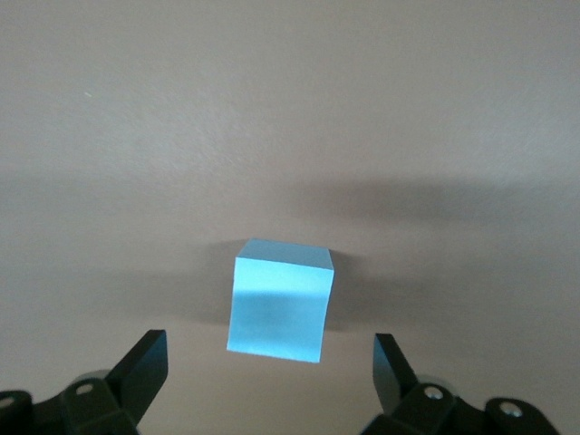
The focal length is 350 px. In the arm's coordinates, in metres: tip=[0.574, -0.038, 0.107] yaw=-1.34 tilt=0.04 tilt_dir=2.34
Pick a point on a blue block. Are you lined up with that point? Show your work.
Blue block: at (279, 304)
Going straight down, the gripper lands at: (276, 322)
Gap right in the picture ≈ 0.003 m
Gap up in the picture ≈ 0.012 m
Picture right, in the arm's axes = (cos(yaw), sin(yaw)) = (cos(-1.34), sin(-1.34)) = (0.229, -0.973)
Picture up, in the arm's axes = (-sin(yaw), cos(yaw)) = (0.973, 0.229)
Move = gap right * picture right + gap up * picture up = 0.003 * (0.229, -0.973) + 0.012 * (0.973, 0.229) = (0.012, 0.000) m
Goal = tip + move = (0.574, -0.038) + (0.012, 0.000) = (0.586, -0.038) m
Length of the move = sqrt(0.012^2 + 0.000^2) = 0.012 m
Lined up (within 0.02 m)? 0.012 < 0.02, so yes
